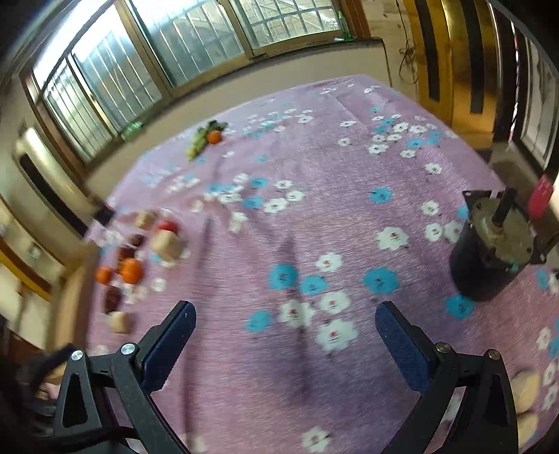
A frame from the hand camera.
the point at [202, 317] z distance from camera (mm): 181
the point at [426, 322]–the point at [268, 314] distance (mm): 121
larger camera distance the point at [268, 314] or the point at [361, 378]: point at [268, 314]
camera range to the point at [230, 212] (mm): 239
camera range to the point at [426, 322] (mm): 119
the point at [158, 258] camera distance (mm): 258
